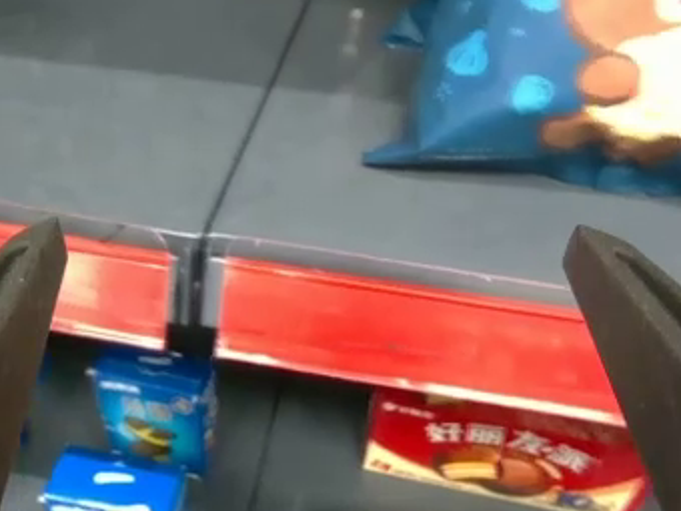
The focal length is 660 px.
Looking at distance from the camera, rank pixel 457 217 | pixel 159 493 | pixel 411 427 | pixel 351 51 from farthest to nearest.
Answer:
pixel 411 427 → pixel 159 493 → pixel 351 51 → pixel 457 217

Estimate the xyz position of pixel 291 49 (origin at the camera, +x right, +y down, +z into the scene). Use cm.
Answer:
(-3.2, -13.1, 41.9)

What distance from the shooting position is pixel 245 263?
0.848 feet

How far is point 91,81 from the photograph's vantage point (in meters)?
0.36

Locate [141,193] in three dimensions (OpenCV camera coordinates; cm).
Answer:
(-8.7, -2.7, 28.1)

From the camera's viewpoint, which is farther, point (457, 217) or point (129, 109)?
point (129, 109)

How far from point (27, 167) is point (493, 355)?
0.22m

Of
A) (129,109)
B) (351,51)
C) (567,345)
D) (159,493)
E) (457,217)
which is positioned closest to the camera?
(567,345)

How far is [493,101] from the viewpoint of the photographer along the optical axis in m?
0.29

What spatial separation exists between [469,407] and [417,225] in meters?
0.35

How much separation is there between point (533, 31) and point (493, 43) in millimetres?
16

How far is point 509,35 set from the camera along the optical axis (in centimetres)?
28.8

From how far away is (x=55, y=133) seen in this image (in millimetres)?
312

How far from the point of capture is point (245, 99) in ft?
1.18

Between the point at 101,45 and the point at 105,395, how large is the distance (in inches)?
12.50

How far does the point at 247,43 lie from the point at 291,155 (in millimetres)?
137

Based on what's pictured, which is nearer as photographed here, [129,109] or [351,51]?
[129,109]

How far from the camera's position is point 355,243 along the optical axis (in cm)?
27.0

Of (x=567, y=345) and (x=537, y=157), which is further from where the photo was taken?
(x=537, y=157)

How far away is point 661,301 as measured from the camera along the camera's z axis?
109 millimetres

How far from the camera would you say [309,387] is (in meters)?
0.73

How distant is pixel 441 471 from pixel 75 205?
1.624 feet

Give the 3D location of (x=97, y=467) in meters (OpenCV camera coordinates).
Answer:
(-0.187, 0.164, 0.488)
